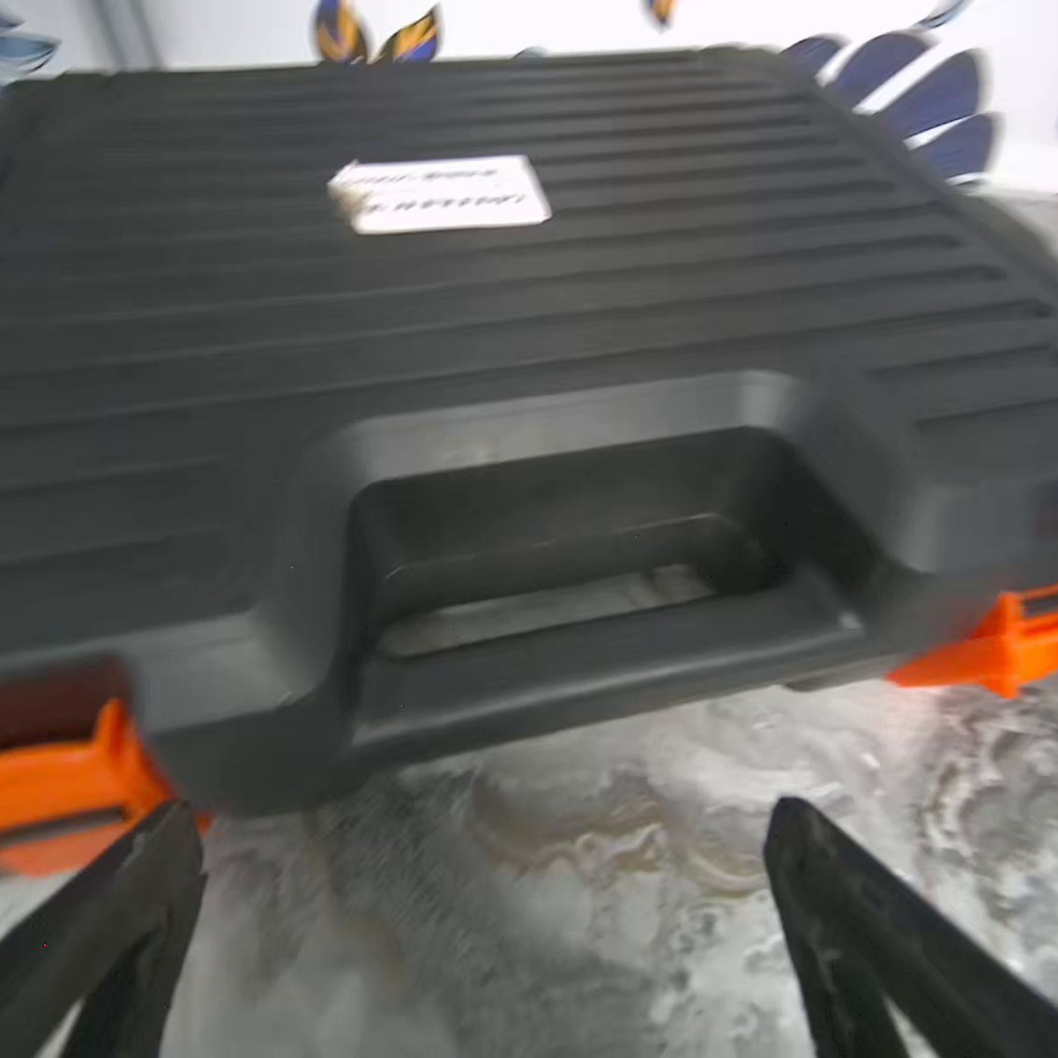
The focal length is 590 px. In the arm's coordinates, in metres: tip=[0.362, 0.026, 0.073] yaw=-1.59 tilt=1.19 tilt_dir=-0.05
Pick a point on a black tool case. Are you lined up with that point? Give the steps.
Black tool case: pixel (173, 431)
Where the gripper would land, going straight down: (473, 907)
Error right in the image: about -0.066 m
Error up in the image: about 0.068 m
Image right, in the arm's axes = (cos(yaw), sin(yaw)) = (cos(-1.59), sin(-1.59)) = (-0.019, -1.000)
Image up, in the arm's axes = (-sin(yaw), cos(yaw)) = (1.000, -0.019)
Move = error right * image right + error up * image up = -0.066 * (-0.019, -1.000) + 0.068 * (1.000, -0.019) = (0.069, 0.065) m
Goal = tip + move = (0.362, 0.026) + (0.069, 0.065) = (0.431, 0.091) m
Distance to move = sqrt(0.069^2 + 0.065^2) = 0.095 m
Lined up (within 0.02 m)? 0.095 >= 0.02, so no
